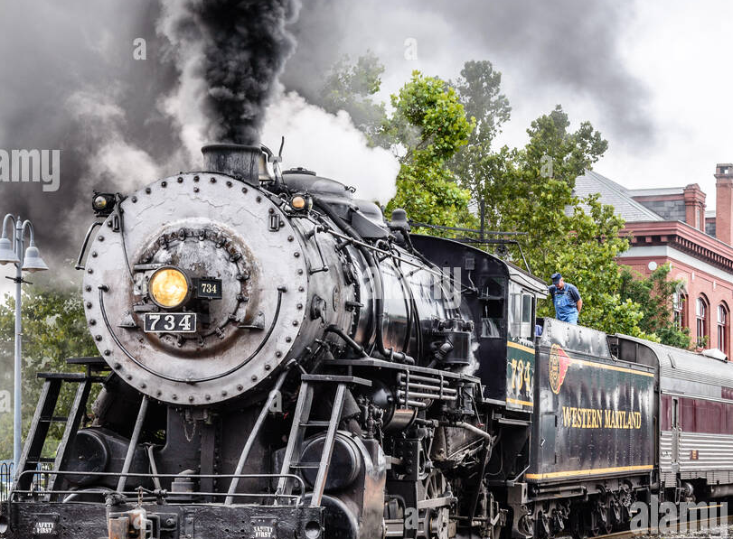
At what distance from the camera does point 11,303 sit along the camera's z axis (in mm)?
26791

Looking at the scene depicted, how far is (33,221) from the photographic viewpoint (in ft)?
43.4

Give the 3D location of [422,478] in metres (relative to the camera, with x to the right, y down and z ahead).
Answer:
(0.46, 1.73, 9.93)

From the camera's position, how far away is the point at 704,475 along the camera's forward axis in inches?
768

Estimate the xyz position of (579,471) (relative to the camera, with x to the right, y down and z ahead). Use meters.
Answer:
(2.55, 2.42, 14.32)

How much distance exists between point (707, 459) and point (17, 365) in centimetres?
1105

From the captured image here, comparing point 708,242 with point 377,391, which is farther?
point 708,242

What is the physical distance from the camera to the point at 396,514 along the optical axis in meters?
9.57

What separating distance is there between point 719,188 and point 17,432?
136 feet

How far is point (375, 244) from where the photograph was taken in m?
10.2

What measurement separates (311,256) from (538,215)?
1733cm

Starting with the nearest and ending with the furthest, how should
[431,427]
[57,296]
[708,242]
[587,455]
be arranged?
[431,427], [587,455], [57,296], [708,242]

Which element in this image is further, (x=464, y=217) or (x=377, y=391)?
(x=464, y=217)

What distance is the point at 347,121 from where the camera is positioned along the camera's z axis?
1396cm

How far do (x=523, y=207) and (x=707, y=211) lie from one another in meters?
32.0

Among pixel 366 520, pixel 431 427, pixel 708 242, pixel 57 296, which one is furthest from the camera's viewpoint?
pixel 708 242

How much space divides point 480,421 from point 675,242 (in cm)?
3290

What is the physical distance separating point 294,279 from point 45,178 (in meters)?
5.42

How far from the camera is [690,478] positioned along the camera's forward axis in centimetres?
1881

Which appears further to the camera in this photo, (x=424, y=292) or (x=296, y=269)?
(x=424, y=292)

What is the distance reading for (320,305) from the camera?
28.6 ft

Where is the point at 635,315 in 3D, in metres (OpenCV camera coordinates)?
(6.14, 1.05, 27.36)

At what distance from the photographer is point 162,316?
28.3 feet
